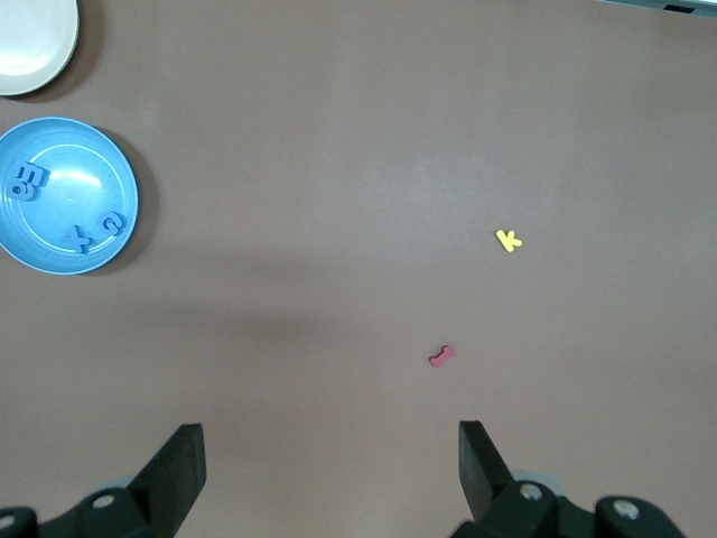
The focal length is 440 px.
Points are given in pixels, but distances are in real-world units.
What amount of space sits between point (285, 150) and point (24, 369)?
1.551 feet

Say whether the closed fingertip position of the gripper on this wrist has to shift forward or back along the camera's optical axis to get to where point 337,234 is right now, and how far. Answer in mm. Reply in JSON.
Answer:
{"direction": "forward", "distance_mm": 422}

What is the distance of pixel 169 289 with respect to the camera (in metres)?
0.589

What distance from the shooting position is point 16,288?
23.03 inches

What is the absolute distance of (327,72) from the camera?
0.564 metres

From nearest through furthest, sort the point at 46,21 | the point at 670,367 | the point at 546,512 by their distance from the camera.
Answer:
the point at 546,512 < the point at 46,21 < the point at 670,367

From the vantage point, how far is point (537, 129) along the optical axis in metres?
0.576

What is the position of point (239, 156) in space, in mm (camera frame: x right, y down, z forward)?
(-161, -152, 573)

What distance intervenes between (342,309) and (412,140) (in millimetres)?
246

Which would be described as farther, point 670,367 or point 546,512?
point 670,367

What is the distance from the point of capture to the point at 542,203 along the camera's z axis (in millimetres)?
586

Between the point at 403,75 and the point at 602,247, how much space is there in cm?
35.6

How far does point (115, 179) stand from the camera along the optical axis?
566 millimetres

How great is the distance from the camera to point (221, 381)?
604 mm

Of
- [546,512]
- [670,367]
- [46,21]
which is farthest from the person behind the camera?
[670,367]

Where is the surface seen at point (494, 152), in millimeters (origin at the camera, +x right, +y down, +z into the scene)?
(179, -158, 578)

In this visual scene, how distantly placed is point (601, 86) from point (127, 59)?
0.624 meters

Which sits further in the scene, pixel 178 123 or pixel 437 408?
pixel 437 408

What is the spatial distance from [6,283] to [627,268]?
85.4 centimetres

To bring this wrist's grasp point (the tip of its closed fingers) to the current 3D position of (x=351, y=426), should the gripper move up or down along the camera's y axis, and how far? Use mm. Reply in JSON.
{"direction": "down", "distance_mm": 161}

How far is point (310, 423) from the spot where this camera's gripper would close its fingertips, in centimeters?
47.9

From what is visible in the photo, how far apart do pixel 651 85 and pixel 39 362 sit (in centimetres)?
91.5

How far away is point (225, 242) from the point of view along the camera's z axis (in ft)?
1.916

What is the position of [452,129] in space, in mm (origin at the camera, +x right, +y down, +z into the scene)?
(121, -188, 574)

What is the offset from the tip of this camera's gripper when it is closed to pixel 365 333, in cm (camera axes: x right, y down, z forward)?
(1.8, 2.7, 43.6)

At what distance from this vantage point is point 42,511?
2.030 feet

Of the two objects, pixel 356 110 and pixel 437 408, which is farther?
pixel 437 408
